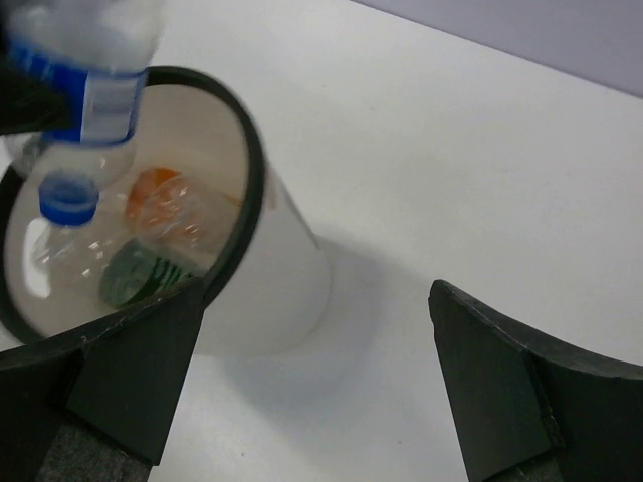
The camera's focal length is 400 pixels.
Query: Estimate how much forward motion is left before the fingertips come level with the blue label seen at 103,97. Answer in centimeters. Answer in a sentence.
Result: Projected onto the approach axis, the distance from the fingertips to the blue label seen at 103,97 comes to 8.6 centimeters.
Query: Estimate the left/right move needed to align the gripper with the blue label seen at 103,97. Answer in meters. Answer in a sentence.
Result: The left/right displacement of the blue label seen at 103,97 relative to the tool tip is 0.101 meters left.
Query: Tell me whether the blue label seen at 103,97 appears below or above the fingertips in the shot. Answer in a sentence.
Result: In the shot, the blue label seen at 103,97 is above the fingertips.
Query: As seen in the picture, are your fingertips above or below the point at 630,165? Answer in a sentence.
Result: In the picture, the fingertips are below the point at 630,165.
